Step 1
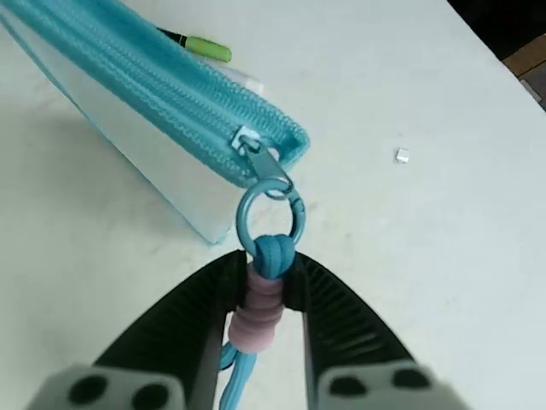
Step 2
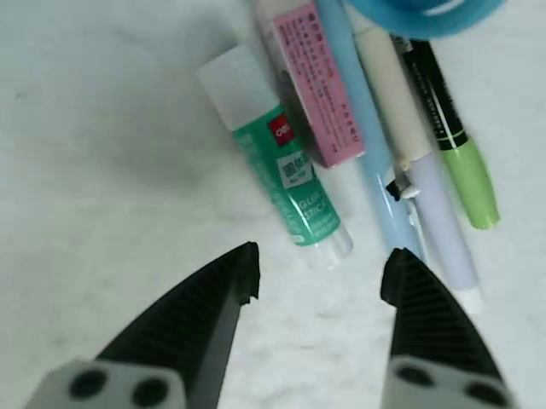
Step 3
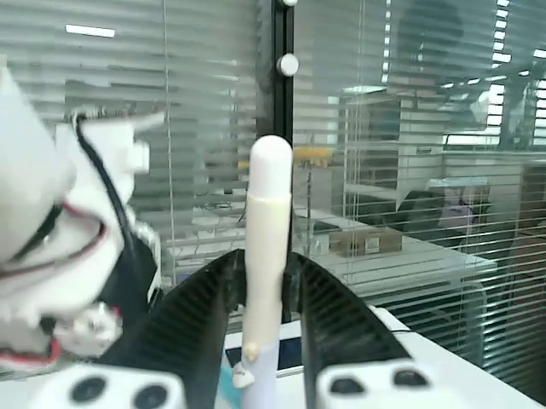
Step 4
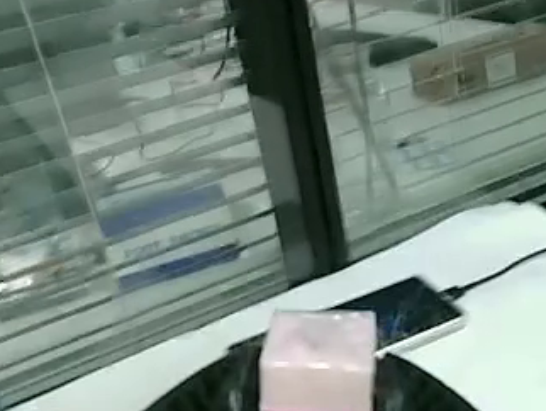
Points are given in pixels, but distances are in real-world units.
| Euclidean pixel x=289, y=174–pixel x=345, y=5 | 15 cm. |
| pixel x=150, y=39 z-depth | 64 cm. |
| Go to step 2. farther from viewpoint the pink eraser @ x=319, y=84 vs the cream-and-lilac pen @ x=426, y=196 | The cream-and-lilac pen. |
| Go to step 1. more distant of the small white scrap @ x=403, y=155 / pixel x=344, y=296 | The small white scrap @ x=403, y=155. |
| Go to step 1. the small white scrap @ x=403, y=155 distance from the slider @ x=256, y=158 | 28 cm. |
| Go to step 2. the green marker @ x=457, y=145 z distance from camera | 15 cm. |
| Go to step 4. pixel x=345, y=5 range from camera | 67 cm. |
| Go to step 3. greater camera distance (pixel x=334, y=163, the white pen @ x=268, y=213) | Pixel x=334, y=163. |
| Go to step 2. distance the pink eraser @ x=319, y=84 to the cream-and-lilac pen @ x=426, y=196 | 7 cm. |
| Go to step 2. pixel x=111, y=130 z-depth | 13 cm. |
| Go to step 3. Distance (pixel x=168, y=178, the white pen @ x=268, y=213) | 56 cm. |
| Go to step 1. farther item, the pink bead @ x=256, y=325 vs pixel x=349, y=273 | Pixel x=349, y=273. |
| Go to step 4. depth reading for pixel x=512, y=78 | 76 cm. |
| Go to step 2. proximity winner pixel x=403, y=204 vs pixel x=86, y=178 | Pixel x=86, y=178. |
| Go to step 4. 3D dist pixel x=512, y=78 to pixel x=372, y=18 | 17 cm. |
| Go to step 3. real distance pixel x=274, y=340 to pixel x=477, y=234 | 92 cm. |
